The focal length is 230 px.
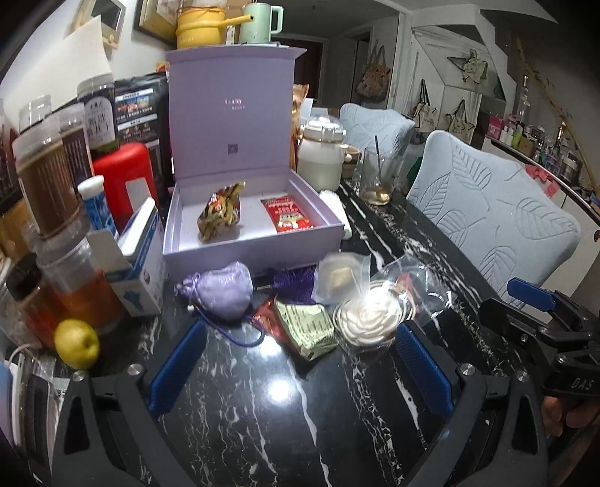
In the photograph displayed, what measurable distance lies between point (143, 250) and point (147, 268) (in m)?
0.020

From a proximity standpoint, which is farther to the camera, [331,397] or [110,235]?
[331,397]

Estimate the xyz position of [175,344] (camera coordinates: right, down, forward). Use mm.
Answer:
(-53, 39, 83)

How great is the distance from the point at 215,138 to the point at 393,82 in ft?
6.337

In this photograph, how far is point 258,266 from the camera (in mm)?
272

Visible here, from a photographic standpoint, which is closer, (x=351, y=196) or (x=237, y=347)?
(x=237, y=347)

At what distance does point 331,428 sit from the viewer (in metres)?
0.151

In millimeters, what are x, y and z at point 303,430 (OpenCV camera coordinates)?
(4, 146, 149)

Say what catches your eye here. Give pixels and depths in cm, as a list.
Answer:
- white coil (366, 317): 21.4 cm
- crumpled gold snack bag (221, 215): 27.8 cm
- red canister (122, 176): 21.2 cm
- green packet (308, 324): 20.8 cm
- white jar (323, 159): 40.8 cm
- small blue-white carton (139, 259): 18.7 cm

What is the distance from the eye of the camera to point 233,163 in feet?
1.277

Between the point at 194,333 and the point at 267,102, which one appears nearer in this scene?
the point at 194,333

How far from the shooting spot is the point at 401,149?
0.580m

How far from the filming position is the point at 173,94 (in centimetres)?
27.3

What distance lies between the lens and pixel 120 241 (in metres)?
0.179

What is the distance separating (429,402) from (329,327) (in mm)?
147

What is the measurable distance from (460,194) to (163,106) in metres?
0.634

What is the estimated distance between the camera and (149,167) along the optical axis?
10.23 inches

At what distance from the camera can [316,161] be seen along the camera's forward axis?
16.20 inches
